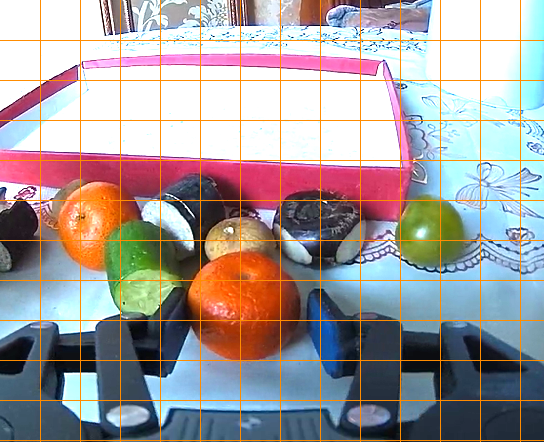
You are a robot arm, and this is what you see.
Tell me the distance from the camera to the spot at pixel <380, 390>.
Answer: Close to 6.6 centimeters.
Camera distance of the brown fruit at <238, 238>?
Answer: 17.4 centimeters from the camera.
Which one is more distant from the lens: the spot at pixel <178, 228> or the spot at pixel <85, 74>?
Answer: The more distant is the spot at pixel <85, 74>.
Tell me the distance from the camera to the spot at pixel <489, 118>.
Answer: Approximately 32.3 centimeters.
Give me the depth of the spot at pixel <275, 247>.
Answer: 18.3 centimeters or so.
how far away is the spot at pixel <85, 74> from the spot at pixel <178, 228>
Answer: It comes to 30.3 centimeters.
